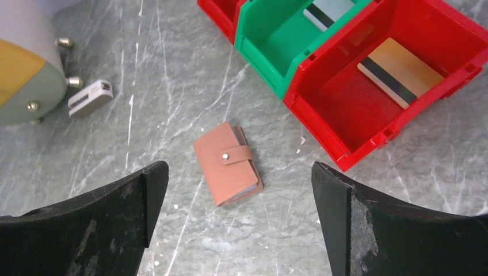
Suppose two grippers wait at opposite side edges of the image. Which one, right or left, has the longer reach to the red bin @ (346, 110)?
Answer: left
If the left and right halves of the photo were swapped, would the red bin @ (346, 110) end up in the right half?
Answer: no
